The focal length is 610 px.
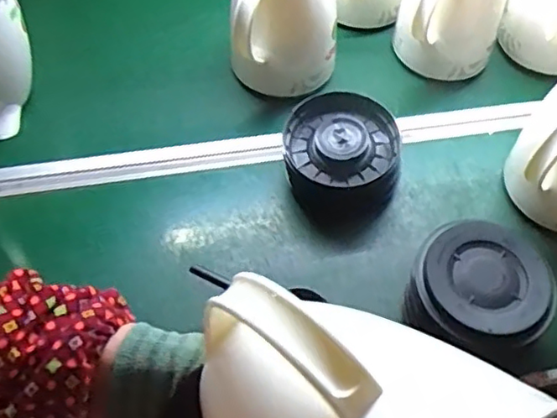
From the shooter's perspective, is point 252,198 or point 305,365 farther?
point 252,198

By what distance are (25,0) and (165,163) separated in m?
0.259

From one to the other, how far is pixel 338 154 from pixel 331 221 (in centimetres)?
7.9

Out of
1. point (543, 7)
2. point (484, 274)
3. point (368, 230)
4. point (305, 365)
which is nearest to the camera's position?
point (305, 365)

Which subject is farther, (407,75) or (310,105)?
(407,75)

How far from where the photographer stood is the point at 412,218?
696 mm

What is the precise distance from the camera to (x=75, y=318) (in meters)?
0.389

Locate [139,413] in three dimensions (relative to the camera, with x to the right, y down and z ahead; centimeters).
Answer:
(-8.2, 12.2, 38.9)

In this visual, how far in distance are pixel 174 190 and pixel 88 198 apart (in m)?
0.092

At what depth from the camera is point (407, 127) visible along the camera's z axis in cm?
76.6

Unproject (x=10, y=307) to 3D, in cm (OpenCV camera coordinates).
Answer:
(-16.4, 5.9, 40.4)

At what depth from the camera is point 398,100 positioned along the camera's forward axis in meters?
0.850

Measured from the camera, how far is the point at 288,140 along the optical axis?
688 mm

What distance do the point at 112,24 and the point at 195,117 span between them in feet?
0.549

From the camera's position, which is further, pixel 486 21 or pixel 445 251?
pixel 486 21

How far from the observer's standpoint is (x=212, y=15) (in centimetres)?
80.1

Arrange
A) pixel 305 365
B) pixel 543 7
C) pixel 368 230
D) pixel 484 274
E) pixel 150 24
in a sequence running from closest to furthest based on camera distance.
pixel 305 365 → pixel 484 274 → pixel 368 230 → pixel 150 24 → pixel 543 7

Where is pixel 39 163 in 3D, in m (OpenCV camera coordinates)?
(-0.263, -0.054, 0.705)

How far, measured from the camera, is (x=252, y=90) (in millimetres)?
752

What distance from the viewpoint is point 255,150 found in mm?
730

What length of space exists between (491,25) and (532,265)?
0.339 metres

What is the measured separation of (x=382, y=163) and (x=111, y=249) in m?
0.309

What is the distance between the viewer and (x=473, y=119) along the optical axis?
0.769 metres
